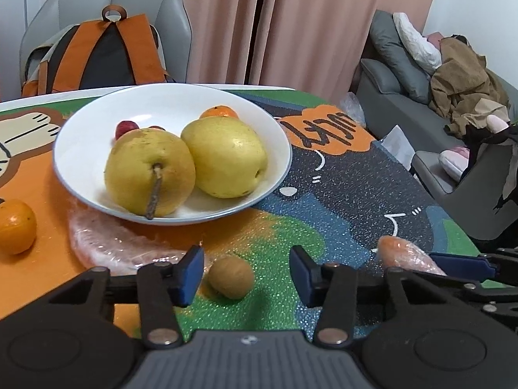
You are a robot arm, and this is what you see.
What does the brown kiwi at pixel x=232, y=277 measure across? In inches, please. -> Somewhere near 1.2 inches.
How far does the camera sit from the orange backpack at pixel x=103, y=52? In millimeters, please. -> 550 millimeters, roughly.
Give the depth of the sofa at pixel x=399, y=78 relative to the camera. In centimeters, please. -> About 169.8 centimeters.
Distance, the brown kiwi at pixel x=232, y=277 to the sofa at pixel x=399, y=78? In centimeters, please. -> Close to 200.7 centimeters.
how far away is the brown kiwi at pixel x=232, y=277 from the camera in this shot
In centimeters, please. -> About 16.8 centimeters.
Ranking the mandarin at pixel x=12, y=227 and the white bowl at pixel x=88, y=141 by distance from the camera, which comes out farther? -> Looks like the white bowl.
